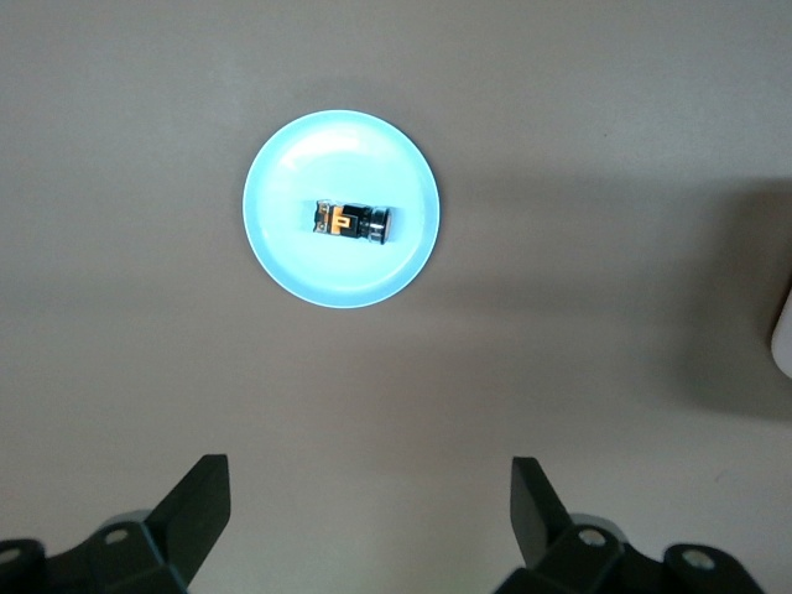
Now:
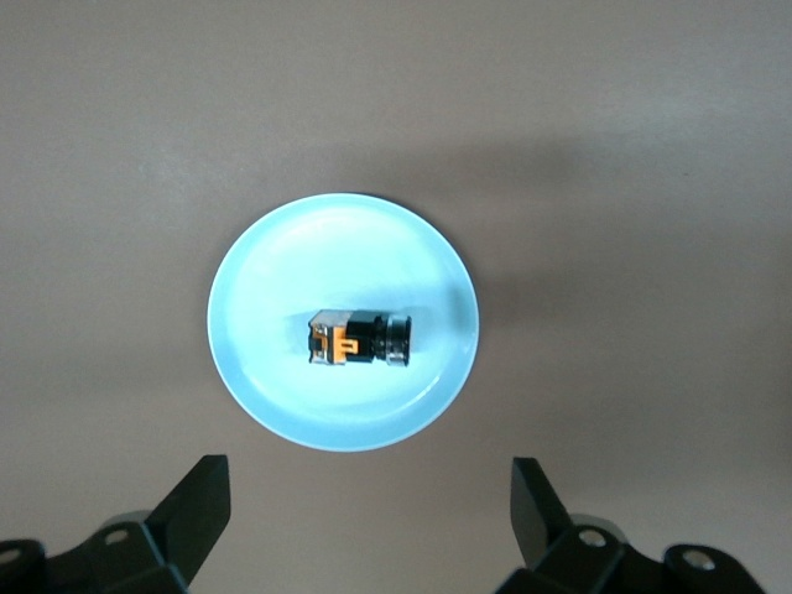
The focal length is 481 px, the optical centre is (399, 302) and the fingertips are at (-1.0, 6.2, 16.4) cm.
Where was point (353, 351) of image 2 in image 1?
[345, 226]
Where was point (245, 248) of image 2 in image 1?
[278, 142]
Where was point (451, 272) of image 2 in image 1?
[424, 182]
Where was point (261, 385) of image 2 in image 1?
[275, 250]
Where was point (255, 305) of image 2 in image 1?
[279, 188]
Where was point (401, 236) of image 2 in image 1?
[391, 151]
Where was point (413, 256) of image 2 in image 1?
[399, 166]
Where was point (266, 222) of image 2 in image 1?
[296, 124]
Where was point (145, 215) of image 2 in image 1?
[208, 110]
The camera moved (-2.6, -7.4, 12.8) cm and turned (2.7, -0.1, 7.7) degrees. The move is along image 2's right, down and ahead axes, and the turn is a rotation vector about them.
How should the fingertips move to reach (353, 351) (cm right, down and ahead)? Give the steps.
Match in image 1: (345, 226)
Lens distortion: small
Without the rotation = (345, 226) rotated by (-2.7, 0.1, -7.7) degrees = (338, 257)
Disparity in y = 257 - 351 = -94 px
Pixels from centre = 257 - 302 = -45 px
Depth = (focal length * move down - pixels from centre * move ahead) / disparity = (481 * (-7.4) - (-45) * 12.8) / (-94) = (-3559.4 - (-576)) / (-94) = -2983.4 / (-94) = 31.7 cm
Right of the camera = (x - centre x) * depth / focal length = (353 - 399) * 31.7 / 481 = -3.0 cm
Down from the camera = (y - centre y) * depth / focal length = (351 - 302) * 31.7 / 481 = 3.2 cm
Offset = (right, down, depth) - fingertips = (-3.0, 3.2, 31.7) - (-1.0, 6.2, 16.4) = (-2.0, -3.0, 15.3) cm
Between the fingers? no
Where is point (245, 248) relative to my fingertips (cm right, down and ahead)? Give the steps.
Match in image 1: (278, 142)
Lens distortion: small
Without the rotation = (278, 142) rotated by (-2.7, 0.1, -7.7) degrees = (262, 184)
Disparity in y = 184 - 248 = -64 px
Pixels from centre = 184 - 302 = -118 px
Depth = (focal length * move down - pixels from centre * move ahead) / disparity = (481 * (-7.4) - (-118) * 12.8) / (-64) = (-3559.4 - (-1510.4)) / (-64) = -2049 / (-64) = 32.0 cm
Right of the camera = (x - centre x) * depth / focal length = (245 - 399) * 32.0 / 481 = -10.2 cm
Down from the camera = (y - centre y) * depth / focal length = (248 - 302) * 32.0 / 481 = -3.6 cm
Offset = (right, down, depth) - fingertips = (-10.2, -3.6, 32.0) - (-1.0, 6.2, 16.4) = (-9.2, -9.8, 15.6) cm
Between the fingers? no
